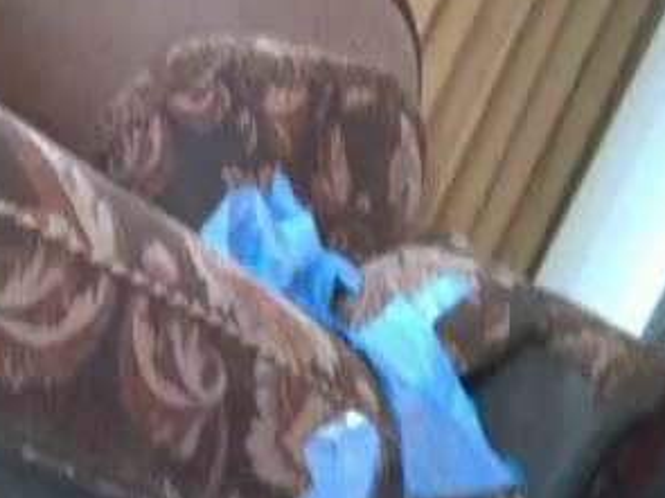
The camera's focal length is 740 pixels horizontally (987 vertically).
far object the spot at pixel (x=571, y=397) vs the spot at pixel (x=68, y=404) - The spot at pixel (x=571, y=397).
camera-to-spot at pixel (x=68, y=494) distance - 0.78 m.
the spot at pixel (x=289, y=273) distance to camera - 1.26 m.
closer to camera (the spot at pixel (x=632, y=276) vs the spot at pixel (x=260, y=129)) - The spot at pixel (x=260, y=129).
distance camera to the spot at pixel (x=5, y=217) - 0.63 m.
